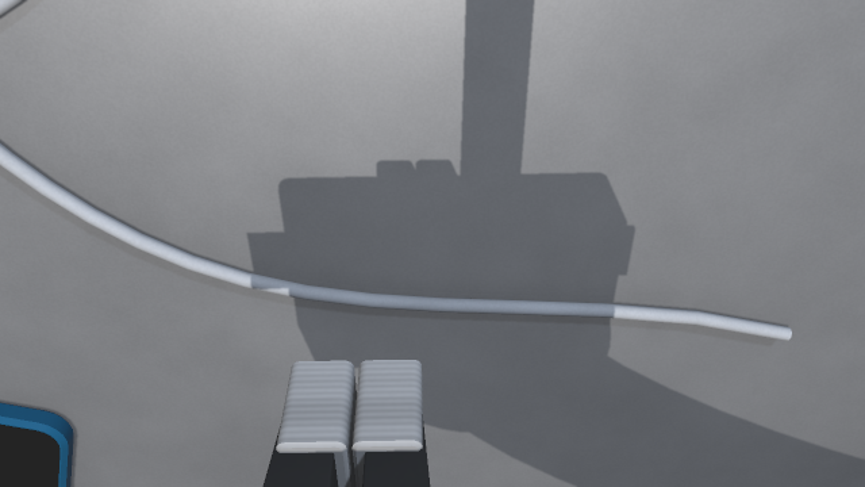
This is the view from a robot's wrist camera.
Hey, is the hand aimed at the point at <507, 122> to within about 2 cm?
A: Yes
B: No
B
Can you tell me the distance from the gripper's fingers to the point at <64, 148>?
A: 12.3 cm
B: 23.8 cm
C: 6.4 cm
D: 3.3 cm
A
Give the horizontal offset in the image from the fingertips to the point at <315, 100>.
1.7 cm to the left
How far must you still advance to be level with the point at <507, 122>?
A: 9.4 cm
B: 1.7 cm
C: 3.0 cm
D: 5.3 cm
A
